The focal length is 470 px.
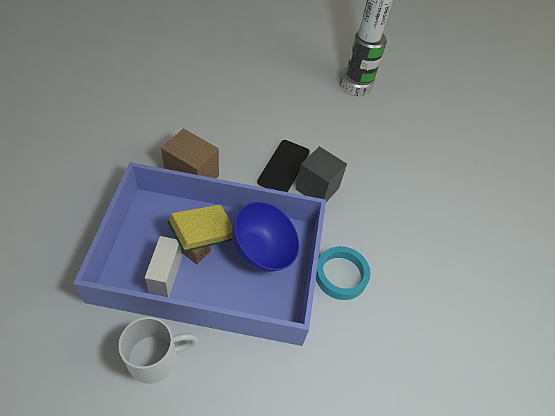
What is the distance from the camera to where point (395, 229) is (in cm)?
96.3

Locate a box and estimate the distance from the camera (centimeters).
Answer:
(191, 155), 90.8 centimeters

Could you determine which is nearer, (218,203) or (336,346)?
(336,346)

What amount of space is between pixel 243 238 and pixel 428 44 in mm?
853

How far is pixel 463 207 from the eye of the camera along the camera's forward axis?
1.012 meters

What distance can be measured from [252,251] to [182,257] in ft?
0.427

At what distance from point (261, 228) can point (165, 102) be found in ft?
1.387

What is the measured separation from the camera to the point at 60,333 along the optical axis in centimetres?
77.8

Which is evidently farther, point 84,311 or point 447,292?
point 447,292

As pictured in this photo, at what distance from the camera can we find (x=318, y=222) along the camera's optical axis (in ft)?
2.864

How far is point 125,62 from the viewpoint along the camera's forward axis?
117.3 centimetres

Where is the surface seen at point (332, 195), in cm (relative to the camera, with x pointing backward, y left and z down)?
(-99.6, -11.6, -2.6)

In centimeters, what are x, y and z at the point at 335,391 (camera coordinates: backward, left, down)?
(-76.7, -9.4, 29.7)

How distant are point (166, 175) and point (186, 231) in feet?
0.492

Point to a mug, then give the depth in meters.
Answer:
[150, 349], 0.774 meters

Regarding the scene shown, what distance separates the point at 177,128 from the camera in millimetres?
1064

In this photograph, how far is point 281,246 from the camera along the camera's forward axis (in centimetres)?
88.7

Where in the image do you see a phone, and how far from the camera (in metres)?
(283,166), 1.018 metres

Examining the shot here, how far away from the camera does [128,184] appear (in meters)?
0.895
